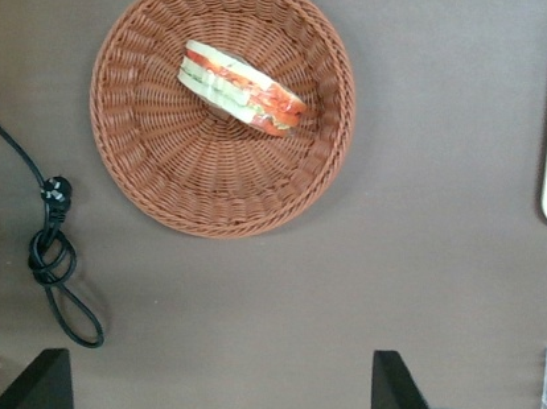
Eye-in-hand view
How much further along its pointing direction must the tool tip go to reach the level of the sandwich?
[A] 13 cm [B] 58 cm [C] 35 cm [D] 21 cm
C
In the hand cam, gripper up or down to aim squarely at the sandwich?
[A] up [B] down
A
